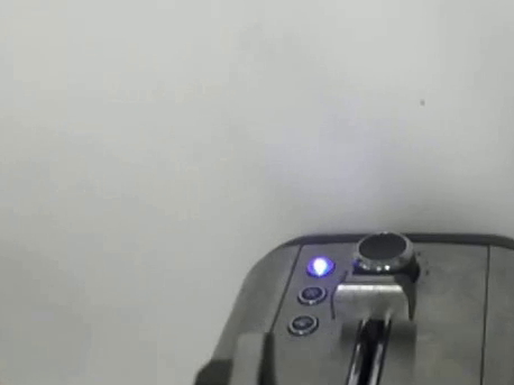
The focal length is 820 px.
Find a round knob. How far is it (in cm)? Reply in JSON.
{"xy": [386, 248], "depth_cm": 33.7}
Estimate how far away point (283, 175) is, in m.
0.378
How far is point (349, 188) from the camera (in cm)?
37.3
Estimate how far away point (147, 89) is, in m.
0.372
